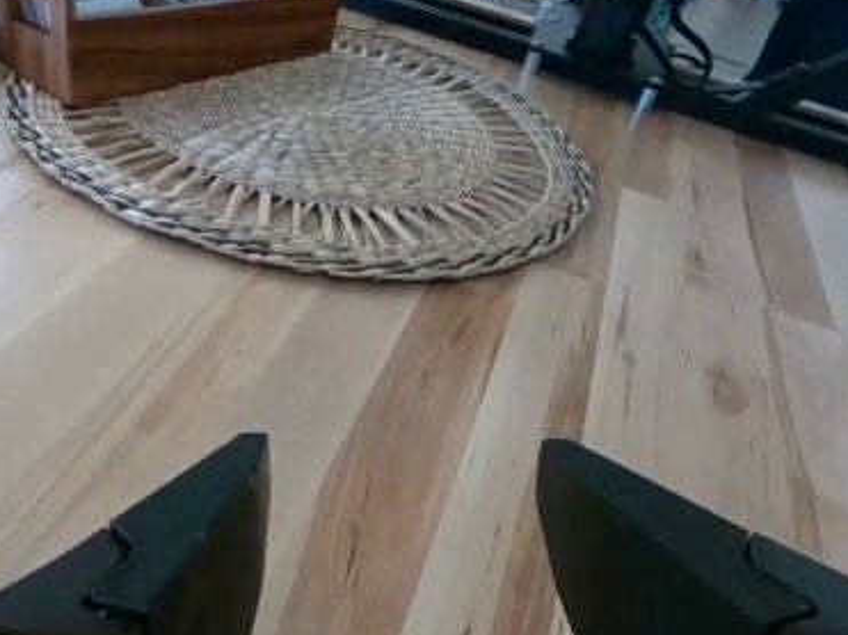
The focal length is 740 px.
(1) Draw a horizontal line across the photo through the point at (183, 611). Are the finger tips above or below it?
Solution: above
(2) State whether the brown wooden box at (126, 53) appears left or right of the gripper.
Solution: left
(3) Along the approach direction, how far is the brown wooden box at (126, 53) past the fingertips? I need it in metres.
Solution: about 0.383 m
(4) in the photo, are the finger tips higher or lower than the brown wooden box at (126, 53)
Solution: lower
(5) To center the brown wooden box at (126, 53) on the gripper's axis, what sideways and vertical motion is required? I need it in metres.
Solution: left by 0.148 m, then up by 0.070 m
